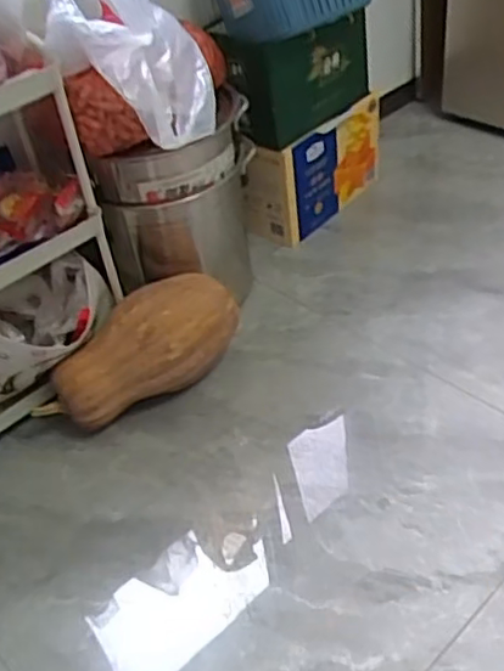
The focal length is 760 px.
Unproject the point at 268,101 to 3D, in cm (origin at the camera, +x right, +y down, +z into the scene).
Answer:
(3.0, -42.0, 138.3)

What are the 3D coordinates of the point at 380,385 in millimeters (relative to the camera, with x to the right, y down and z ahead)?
(217, 86, 1278)

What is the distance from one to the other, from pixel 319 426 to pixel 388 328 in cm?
26.6

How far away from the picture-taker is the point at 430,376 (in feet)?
4.202

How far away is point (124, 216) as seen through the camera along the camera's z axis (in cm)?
127.6

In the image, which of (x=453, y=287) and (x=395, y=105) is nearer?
(x=453, y=287)

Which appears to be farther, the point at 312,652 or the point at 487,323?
the point at 487,323

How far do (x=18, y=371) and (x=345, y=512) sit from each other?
1.767 feet

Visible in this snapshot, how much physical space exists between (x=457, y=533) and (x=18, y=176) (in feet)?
2.797

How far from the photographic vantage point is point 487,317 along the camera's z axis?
1370 millimetres

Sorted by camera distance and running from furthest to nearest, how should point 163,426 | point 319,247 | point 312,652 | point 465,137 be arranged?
point 465,137 → point 319,247 → point 163,426 → point 312,652

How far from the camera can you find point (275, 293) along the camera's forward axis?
1.490 metres

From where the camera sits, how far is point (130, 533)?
3.709ft

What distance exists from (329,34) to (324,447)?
2.349 feet

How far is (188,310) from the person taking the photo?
123.6 centimetres

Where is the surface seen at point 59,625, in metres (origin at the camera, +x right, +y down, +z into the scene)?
(-0.263, 0.398, 1.040)

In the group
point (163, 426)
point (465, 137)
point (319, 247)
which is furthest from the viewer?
point (465, 137)

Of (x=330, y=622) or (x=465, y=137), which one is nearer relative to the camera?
(x=330, y=622)

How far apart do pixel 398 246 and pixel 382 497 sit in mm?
624

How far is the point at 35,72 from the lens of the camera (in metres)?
1.020

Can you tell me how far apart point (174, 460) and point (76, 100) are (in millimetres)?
565

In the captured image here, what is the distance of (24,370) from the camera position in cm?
118.3

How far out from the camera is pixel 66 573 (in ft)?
3.607
